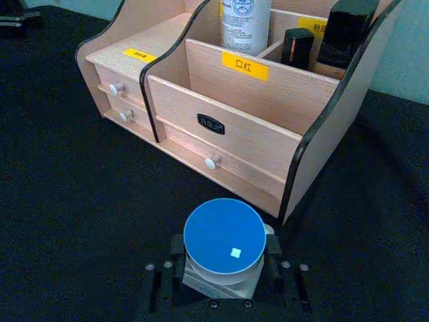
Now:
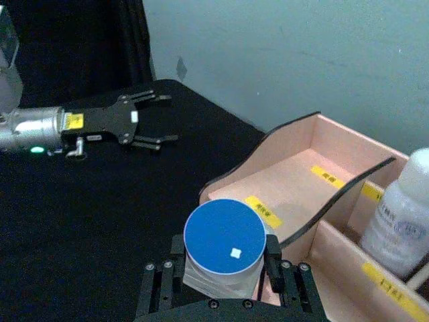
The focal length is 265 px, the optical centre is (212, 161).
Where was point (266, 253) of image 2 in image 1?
on the gripper
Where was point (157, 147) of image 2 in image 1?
[18, 25]
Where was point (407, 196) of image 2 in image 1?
out of view
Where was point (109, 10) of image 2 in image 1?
out of view
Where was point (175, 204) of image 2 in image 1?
[70, 99]
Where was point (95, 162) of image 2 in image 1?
out of view
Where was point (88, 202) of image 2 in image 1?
out of view
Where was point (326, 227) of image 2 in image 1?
[191, 41]
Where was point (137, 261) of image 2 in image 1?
[37, 148]
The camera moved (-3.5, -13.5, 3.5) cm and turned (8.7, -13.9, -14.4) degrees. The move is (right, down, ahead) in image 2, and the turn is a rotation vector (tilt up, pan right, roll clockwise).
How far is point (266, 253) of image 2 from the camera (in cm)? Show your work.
Same point in image 1: it moves with the camera, so can't triangulate
Estimated depth ≈ 14.7 cm
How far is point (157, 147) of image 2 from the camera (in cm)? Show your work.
Same point in image 1: (18, 25)
Lens distortion: small
Without the rotation = (18, 25) rotated by (-8.7, 13.9, 14.4) degrees = (139, 56)
Shift in y = 56 - 147 = -91 px
Pixels from centre = 56 - 161 = -105 px
Depth = (focal length * move down - pixels from centre * move ahead) / shift = (265 * (-13.5) - (-105) * 3.5) / (-91) = (-3577.5 - (-367.5)) / (-91) = -3210 / (-91) = 35.3 cm
